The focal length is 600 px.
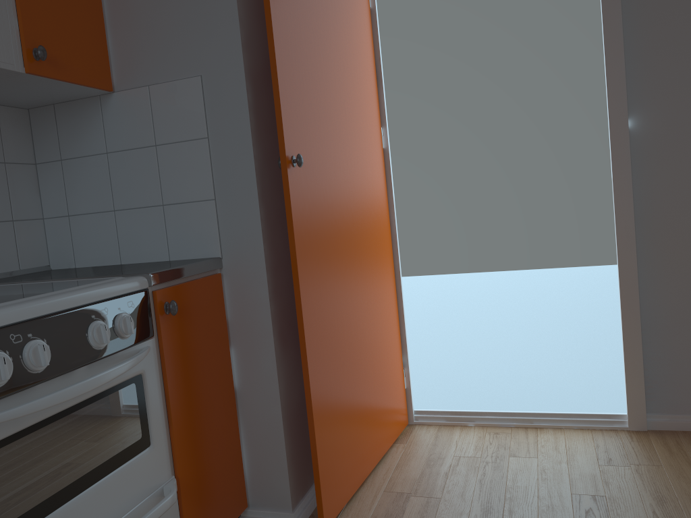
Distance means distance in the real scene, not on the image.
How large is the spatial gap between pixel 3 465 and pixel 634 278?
2.14m

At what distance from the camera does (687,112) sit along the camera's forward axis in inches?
85.9

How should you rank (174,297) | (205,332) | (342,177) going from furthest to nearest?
(342,177) > (205,332) > (174,297)

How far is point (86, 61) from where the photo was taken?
178 centimetres

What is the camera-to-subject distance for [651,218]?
2257 millimetres

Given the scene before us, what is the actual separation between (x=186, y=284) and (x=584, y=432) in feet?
5.55

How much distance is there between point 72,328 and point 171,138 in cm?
80

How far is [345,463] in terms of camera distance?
1.97m

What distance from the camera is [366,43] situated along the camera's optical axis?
2394 millimetres

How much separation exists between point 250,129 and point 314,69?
1.10 feet

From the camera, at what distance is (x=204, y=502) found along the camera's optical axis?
1655mm

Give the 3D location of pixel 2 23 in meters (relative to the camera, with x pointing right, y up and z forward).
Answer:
(-0.83, 0.58, 1.52)

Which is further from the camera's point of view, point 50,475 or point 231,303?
point 231,303

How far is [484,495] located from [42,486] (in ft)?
4.49

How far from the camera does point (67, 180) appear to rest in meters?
1.99

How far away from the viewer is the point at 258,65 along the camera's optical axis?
1840mm

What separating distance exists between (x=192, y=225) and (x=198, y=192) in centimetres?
10

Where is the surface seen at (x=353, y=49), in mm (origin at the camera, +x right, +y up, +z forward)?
(100, 769, 2266)

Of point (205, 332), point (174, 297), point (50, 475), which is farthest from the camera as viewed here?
point (205, 332)

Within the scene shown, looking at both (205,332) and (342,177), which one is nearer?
(205,332)

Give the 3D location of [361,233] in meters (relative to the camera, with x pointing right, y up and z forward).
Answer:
(0.13, 0.07, 2.22)

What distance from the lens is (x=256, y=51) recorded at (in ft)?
6.03
